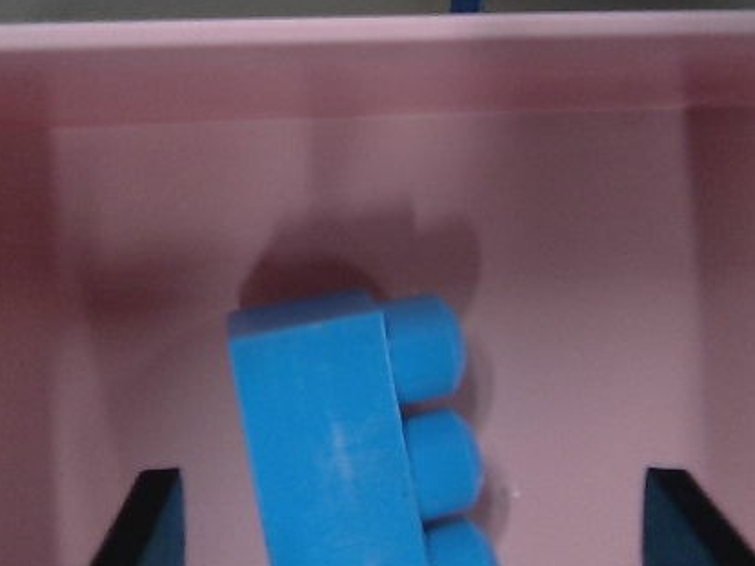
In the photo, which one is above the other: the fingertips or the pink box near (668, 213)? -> The pink box near (668, 213).
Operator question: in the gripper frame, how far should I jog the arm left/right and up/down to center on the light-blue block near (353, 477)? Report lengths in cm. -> Left 1.3 cm, then down 2.0 cm.
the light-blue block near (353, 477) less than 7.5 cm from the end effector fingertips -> Yes.
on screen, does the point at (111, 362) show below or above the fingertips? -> Above.
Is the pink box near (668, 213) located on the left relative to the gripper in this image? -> No.
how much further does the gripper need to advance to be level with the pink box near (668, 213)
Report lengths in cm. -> 10.1 cm.
